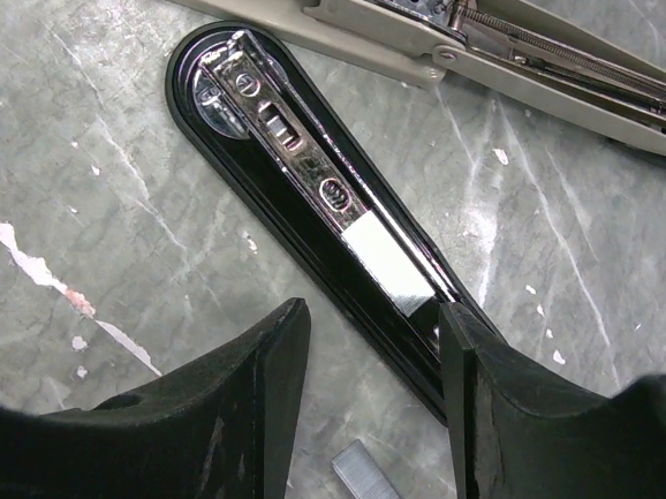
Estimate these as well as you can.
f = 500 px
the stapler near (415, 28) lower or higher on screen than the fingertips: Higher
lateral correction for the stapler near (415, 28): Right
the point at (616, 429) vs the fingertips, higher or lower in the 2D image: Lower
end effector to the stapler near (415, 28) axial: 3in
